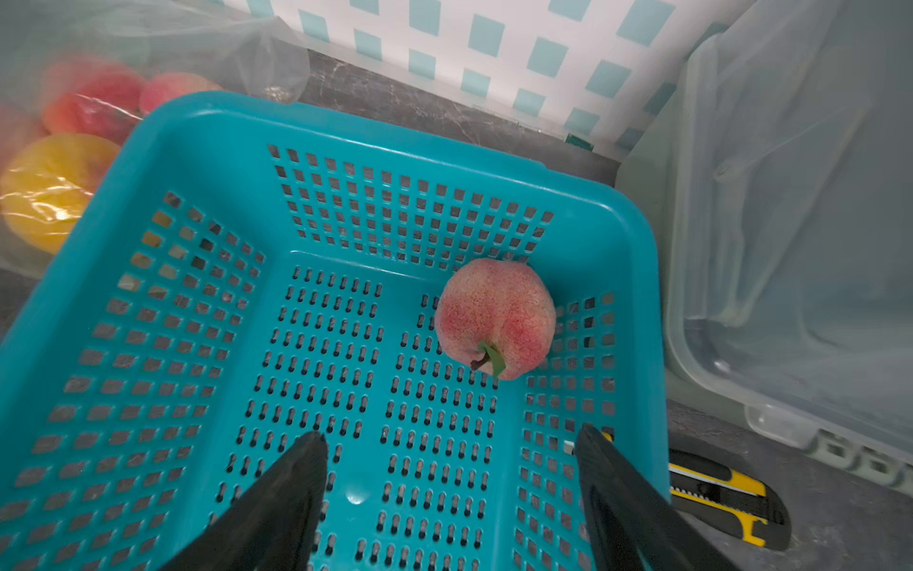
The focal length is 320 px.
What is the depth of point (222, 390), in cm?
20.8
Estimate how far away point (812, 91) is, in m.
0.136
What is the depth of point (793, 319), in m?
0.125
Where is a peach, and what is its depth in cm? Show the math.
Location: (496, 319)
Edge pixels: (445, 286), (551, 346)
Apparent size = sqrt((551 - 445)^2 + (346 - 286)^2) = 122 px
True size ≈ 7.2 cm
Depth = focal length * true size / apparent size = 320 * 7.2 / 122 = 18.9 cm
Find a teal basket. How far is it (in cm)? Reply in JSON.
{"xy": [198, 122], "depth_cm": 16.4}
